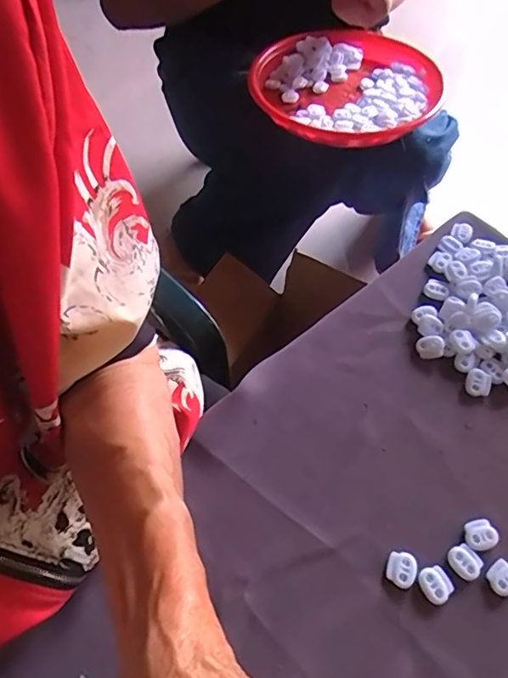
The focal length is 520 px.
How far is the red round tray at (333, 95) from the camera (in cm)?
70.0
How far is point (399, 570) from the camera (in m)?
0.355
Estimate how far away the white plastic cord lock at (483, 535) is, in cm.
36.9
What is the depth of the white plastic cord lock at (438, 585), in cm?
35.2
